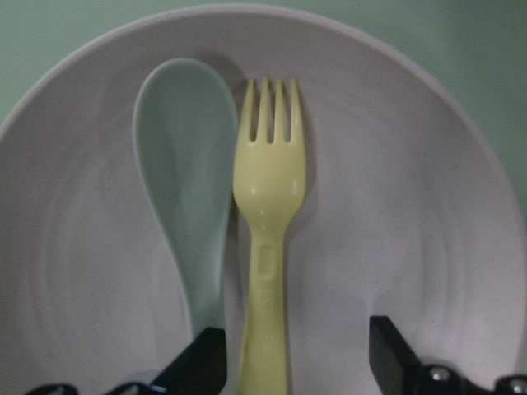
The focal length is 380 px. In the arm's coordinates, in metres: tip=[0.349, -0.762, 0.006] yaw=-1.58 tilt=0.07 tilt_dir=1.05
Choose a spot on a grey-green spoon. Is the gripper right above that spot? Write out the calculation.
Grey-green spoon: pixel (185, 119)
Where the gripper would land: (293, 336)
Gap right in the picture ~ -0.039 m
Gap up in the picture ~ 0.090 m
Picture right, in the arm's axes = (cos(yaw), sin(yaw)) = (cos(-1.58), sin(-1.58)) = (-0.009, -1.000)
Picture up, in the arm's axes = (-sin(yaw), cos(yaw)) = (1.000, -0.009)
Move = gap right * picture right + gap up * picture up = -0.039 * (-0.009, -1.000) + 0.090 * (1.000, -0.009) = (0.090, 0.038) m
Goal = tip + move = (0.349, -0.762) + (0.090, 0.038) = (0.439, -0.724) m
Distance to move = sqrt(0.090**2 + 0.038**2) = 0.098 m
Lined up (within 0.02 m)? 0.098 >= 0.02, so no
